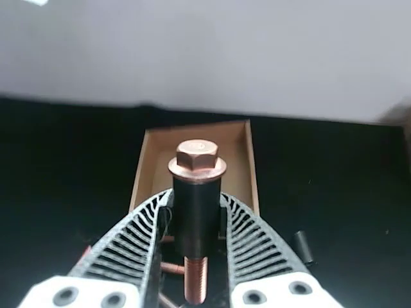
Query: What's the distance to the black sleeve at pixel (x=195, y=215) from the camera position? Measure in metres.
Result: The camera is 0.12 m from the black sleeve at pixel (x=195, y=215).
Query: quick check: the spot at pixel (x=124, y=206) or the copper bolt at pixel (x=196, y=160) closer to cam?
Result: The copper bolt at pixel (x=196, y=160), by the look of it.
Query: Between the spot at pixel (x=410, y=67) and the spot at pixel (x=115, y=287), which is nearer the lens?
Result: The spot at pixel (x=115, y=287), by the look of it.
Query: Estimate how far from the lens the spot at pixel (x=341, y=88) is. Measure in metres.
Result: 0.41 m.
